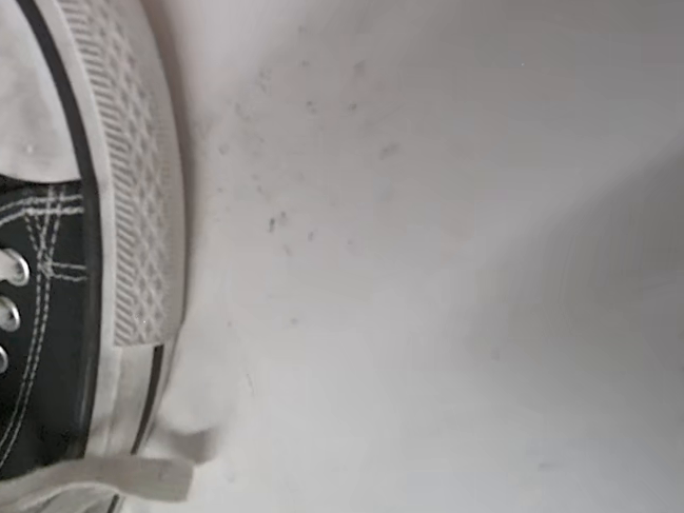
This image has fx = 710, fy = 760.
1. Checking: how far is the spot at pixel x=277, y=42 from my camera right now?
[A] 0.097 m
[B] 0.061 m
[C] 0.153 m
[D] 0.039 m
C
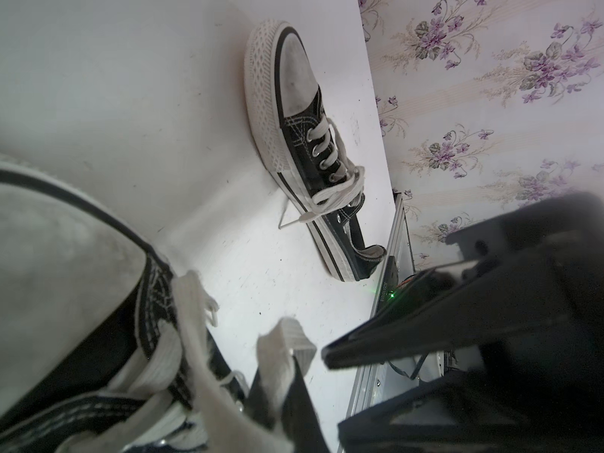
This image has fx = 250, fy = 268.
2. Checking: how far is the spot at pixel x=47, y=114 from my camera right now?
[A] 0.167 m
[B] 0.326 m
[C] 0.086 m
C
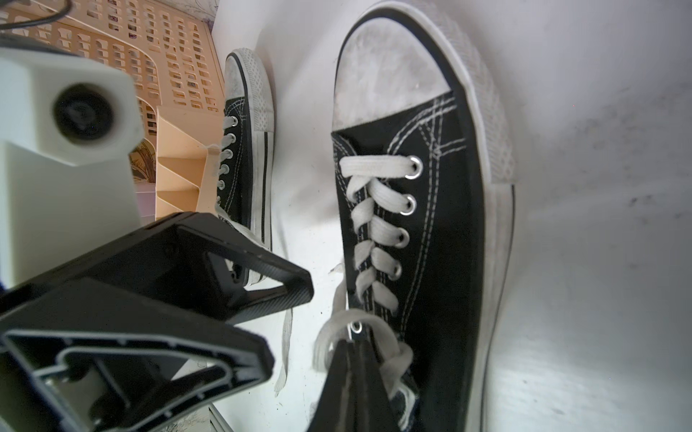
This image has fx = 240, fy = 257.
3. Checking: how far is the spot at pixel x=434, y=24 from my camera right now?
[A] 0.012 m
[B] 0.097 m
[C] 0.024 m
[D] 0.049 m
B
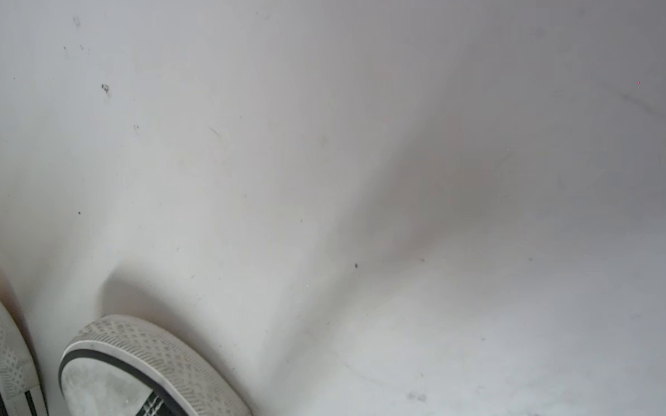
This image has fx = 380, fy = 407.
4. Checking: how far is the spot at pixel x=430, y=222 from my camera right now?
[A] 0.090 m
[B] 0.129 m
B
